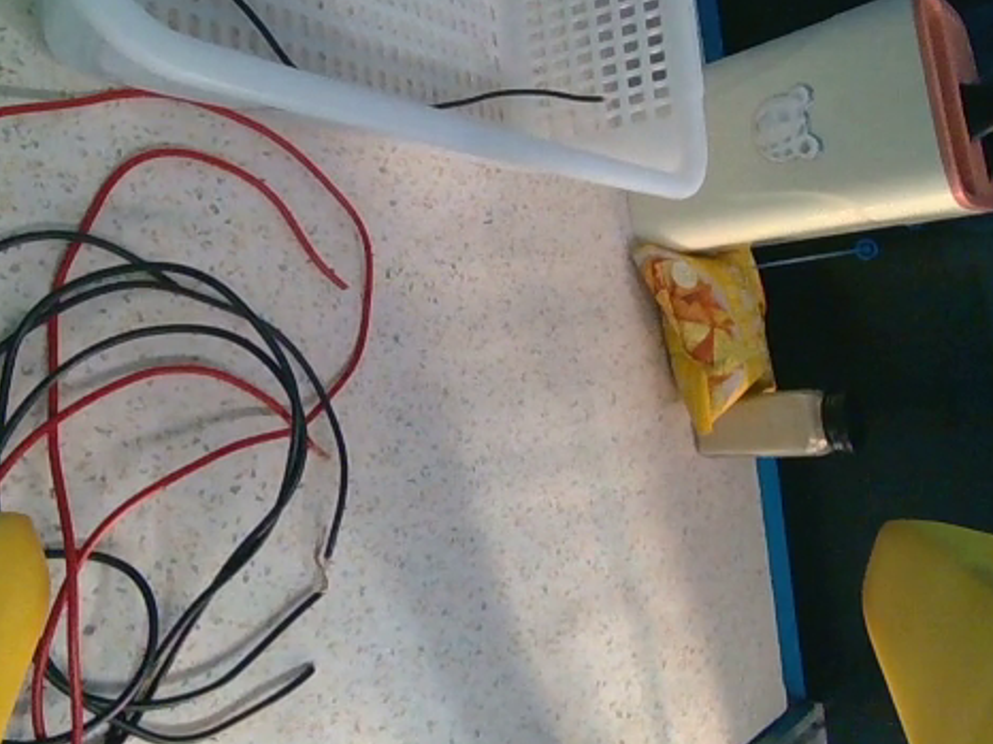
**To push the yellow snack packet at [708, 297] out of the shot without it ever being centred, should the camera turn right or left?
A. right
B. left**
B.

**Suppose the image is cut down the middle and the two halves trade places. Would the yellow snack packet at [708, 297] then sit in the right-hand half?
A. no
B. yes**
A.

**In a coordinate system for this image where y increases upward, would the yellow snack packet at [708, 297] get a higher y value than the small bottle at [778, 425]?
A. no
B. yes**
B.

